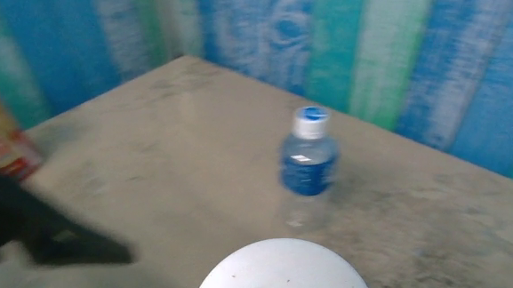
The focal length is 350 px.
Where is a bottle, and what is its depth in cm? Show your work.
Position in the image: (308, 153)
Opposite edges: (281, 168), (334, 168)
Apparent size = 334 - 281 = 53 px
Actual size ≈ 5.7 cm
Distance from the camera = focal length · actual size / apparent size = 350 · 5.7 / 53 = 37.6 cm
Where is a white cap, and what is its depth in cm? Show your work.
Position in the image: (310, 119)
Opposite edges: (295, 120), (326, 124)
Apparent size = √((326 - 295)² + (124 - 120)²) = 31 px
Actual size ≈ 3.2 cm
Distance from the camera = focal length · actual size / apparent size = 350 · 3.2 / 31 = 36.1 cm
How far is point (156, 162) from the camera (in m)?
0.541
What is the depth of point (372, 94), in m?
0.600
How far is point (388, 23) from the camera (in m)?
0.520
